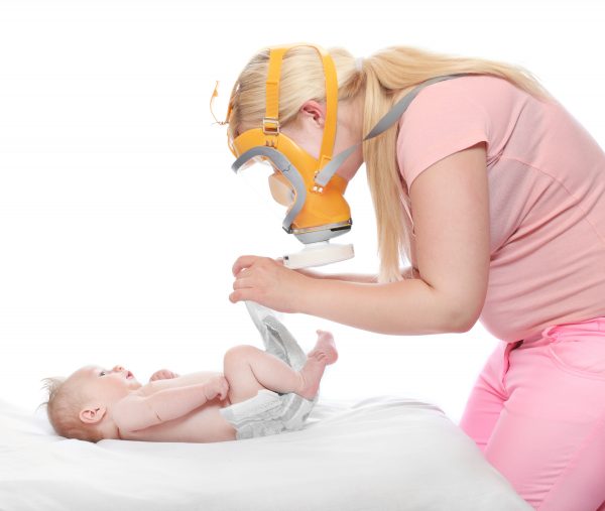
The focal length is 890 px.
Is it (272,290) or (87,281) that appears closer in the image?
(272,290)

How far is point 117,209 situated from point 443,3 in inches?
63.0

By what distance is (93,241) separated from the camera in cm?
371

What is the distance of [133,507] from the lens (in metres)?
1.58

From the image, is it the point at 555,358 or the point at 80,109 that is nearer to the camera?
the point at 555,358

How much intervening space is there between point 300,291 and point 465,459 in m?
0.46

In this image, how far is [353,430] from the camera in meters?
1.90

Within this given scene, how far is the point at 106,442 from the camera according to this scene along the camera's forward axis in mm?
1961

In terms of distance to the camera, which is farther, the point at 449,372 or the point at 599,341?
the point at 449,372

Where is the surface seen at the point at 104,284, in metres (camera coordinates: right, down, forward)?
(-0.82, 0.12, 3.67)

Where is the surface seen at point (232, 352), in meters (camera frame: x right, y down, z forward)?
(-0.16, 0.21, 1.98)

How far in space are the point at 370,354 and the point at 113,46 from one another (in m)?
1.65

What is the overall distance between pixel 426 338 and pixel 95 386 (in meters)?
1.91

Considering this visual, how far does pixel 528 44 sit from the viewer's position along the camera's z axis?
3.72m

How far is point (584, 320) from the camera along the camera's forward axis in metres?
1.80

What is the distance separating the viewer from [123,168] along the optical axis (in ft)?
12.2

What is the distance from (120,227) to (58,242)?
0.26 m

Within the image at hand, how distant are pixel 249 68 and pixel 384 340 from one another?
2058 millimetres

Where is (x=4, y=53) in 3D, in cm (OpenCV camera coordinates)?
(-123, -83, 368)

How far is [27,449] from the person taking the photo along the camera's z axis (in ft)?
6.11

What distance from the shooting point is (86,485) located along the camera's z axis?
1.63 m
